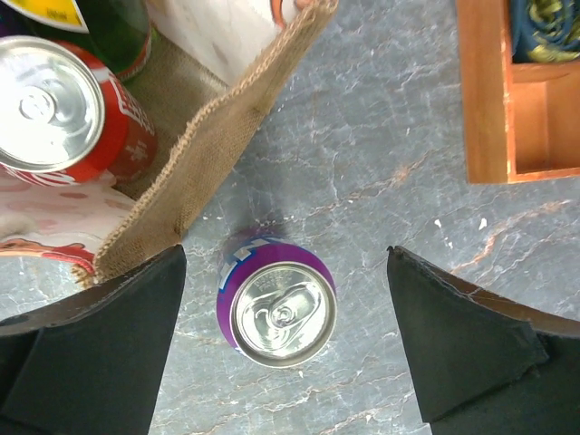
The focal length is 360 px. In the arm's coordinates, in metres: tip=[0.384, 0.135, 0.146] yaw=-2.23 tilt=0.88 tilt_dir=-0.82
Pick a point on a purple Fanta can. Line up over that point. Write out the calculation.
Purple Fanta can: pixel (276, 298)
Where the gripper would land: (274, 250)
Offset right in the image ≈ 0.001 m
Offset up in the image ≈ -0.024 m
Image right, in the arm's axes = (cos(yaw), sin(yaw)) = (cos(-2.23), sin(-2.23)) = (-0.612, -0.790)
Image up, in the arm's axes = (-sin(yaw), cos(yaw)) = (0.790, -0.612)
Move = offset right · image right + offset up · image up = 0.001 · (-0.612, -0.790) + (-0.024) · (0.790, -0.612) = (-0.020, 0.014) m
Goal = tip + move = (0.384, 0.135) + (-0.020, 0.014) = (0.364, 0.149) m
Distance to move = √((-0.020)² + 0.014²) = 0.024 m
Lined up already (within 0.02 m)? 0.024 ≥ 0.02, so no
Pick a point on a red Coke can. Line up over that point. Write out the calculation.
Red Coke can: pixel (73, 126)
Where the gripper would land: (274, 250)
Offset right in the image ≈ -0.087 m
Offset up in the image ≈ 0.055 m
Image right, in the arm's axes = (cos(yaw), sin(yaw)) = (cos(-2.23), sin(-2.23)) = (-0.612, -0.790)
Image up, in the arm's axes = (-sin(yaw), cos(yaw)) = (0.790, -0.612)
Move = offset right · image right + offset up · image up = -0.087 · (-0.612, -0.790) + 0.055 · (0.790, -0.612) = (0.097, 0.035) m
Goal = tip + move = (0.384, 0.135) + (0.097, 0.035) = (0.481, 0.170) m
Distance to move = √(0.097² + 0.035²) = 0.103 m
Lined up already (within 0.02 m)? 0.103 ≥ 0.02, so no
